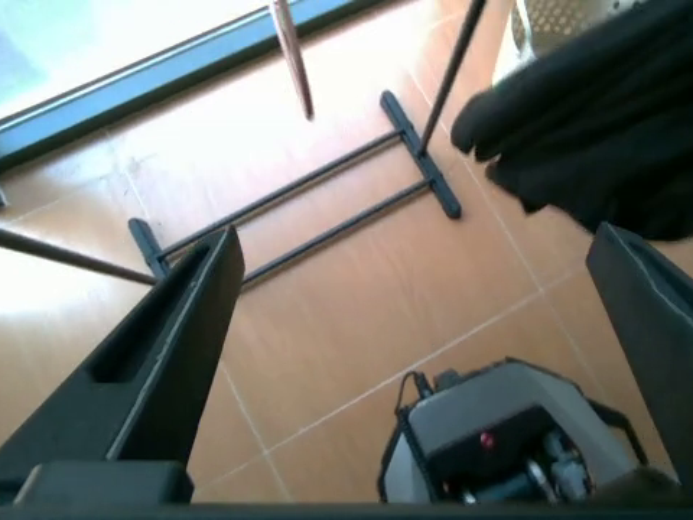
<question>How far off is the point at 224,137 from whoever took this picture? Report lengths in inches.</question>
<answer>approx. 59.8 in</answer>
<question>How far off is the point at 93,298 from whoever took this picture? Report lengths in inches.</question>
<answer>approx. 56.3 in</answer>
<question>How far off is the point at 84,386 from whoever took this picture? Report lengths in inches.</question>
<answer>approx. 5.6 in</answer>
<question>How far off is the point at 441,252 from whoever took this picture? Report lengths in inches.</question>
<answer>approx. 56.2 in</answer>
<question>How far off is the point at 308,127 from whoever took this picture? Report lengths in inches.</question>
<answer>approx. 59.0 in</answer>
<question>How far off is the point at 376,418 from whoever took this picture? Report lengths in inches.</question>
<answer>approx. 52.4 in</answer>
